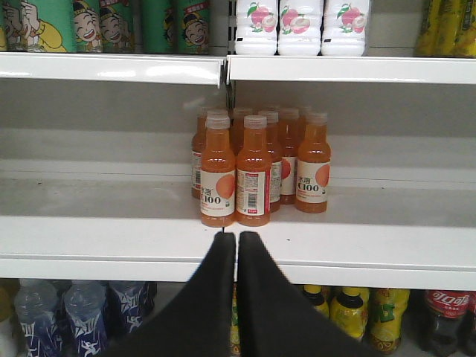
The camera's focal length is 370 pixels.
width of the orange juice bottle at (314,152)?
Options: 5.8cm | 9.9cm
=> 5.8cm
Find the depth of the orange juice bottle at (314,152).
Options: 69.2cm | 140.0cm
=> 69.2cm
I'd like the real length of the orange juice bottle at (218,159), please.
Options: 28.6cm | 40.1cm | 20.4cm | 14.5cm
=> 20.4cm
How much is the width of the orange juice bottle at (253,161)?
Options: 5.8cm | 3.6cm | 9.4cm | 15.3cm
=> 5.8cm
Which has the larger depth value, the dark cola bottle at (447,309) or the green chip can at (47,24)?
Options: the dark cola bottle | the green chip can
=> the dark cola bottle
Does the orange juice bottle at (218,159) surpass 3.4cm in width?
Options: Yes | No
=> Yes
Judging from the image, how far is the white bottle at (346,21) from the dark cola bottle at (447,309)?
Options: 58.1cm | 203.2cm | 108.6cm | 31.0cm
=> 58.1cm
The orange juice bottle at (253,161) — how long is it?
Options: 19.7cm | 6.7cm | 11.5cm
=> 19.7cm
